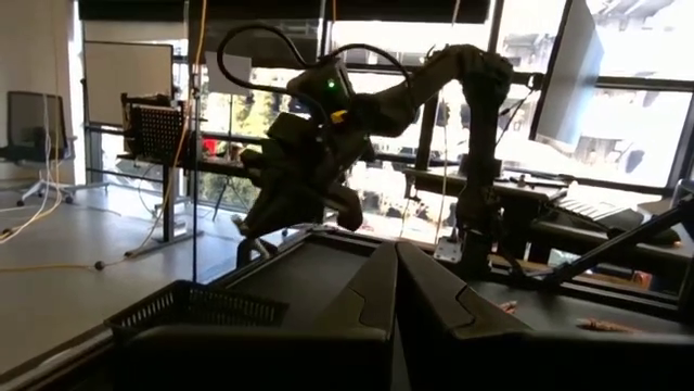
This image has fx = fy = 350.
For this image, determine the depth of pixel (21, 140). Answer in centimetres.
Around 338.2 cm

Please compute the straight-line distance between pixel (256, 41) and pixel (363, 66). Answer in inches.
Around 42.3 in

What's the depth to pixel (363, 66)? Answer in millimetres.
Around 3167 mm

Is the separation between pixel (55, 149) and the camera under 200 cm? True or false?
False

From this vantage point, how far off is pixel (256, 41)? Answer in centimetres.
Around 333.5 cm

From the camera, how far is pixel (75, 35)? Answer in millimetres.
Around 3487 mm

